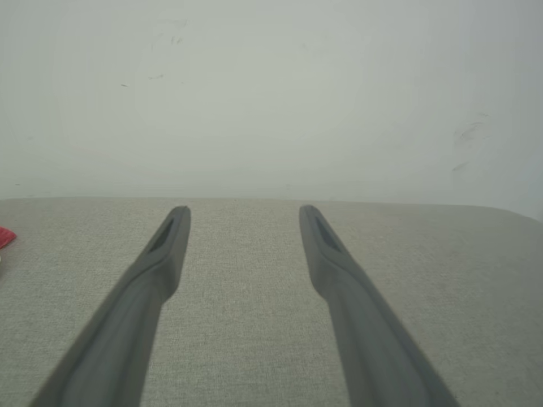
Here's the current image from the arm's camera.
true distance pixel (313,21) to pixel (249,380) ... 61.1 cm.
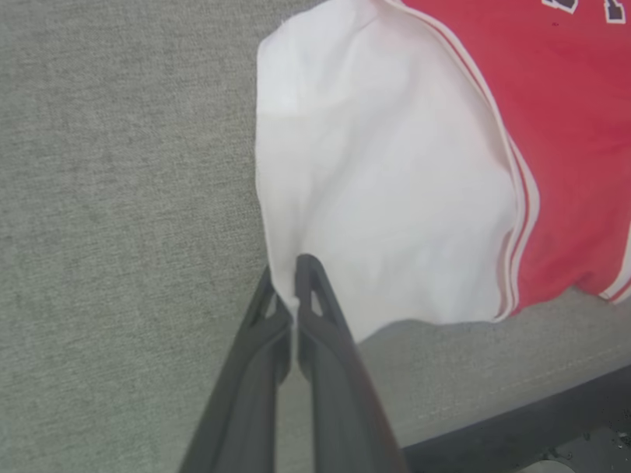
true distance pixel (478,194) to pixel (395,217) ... 3.9 cm.
